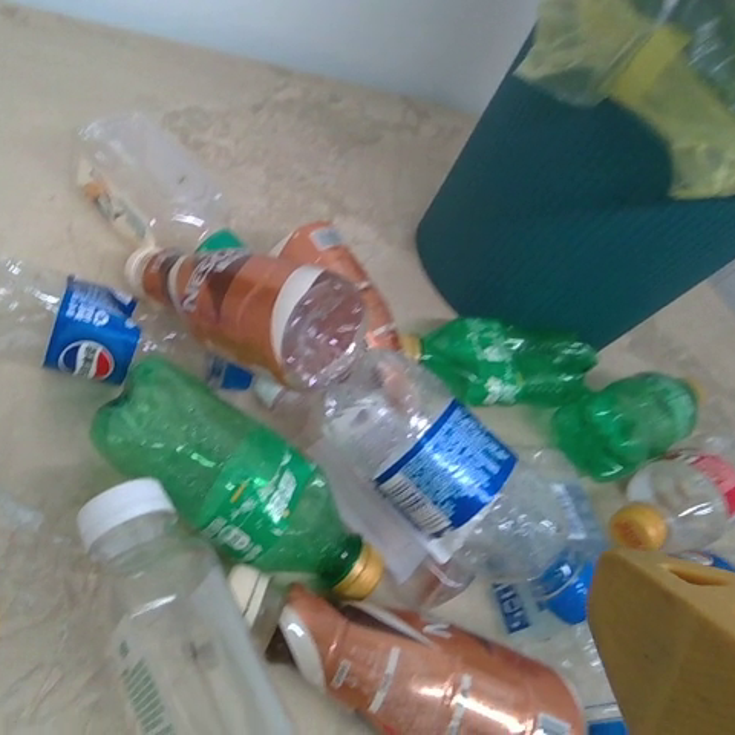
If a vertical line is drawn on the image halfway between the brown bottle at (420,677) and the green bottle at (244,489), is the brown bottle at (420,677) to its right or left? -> right
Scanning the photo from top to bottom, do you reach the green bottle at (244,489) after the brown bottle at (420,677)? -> no
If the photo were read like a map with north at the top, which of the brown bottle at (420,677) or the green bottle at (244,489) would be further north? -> the green bottle
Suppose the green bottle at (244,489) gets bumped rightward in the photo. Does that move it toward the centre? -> yes
